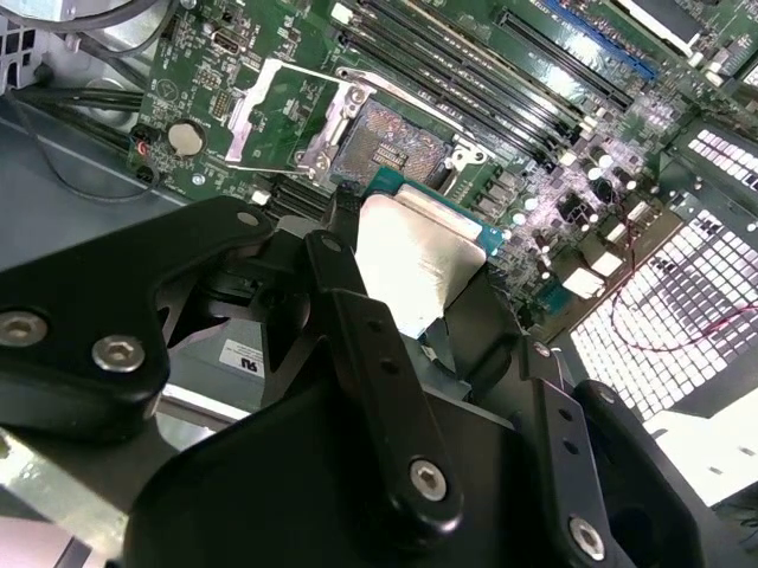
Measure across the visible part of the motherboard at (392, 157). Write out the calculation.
Physical span ~ 31.5 cm
Opposite edges: (151, 157), (659, 157)
Apparent span = 659 - 151 = 508 px
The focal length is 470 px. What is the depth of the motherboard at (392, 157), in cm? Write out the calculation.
Depth = focal length * physical span / apparent span = 470 * 31.5 / 508 = 29.1 cm
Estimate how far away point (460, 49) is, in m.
0.251
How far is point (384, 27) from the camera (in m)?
0.246
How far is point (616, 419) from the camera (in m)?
0.103
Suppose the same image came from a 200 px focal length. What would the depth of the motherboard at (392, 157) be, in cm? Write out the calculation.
Depth = focal length * physical span / apparent span = 200 * 31.5 / 508 = 12.4 cm
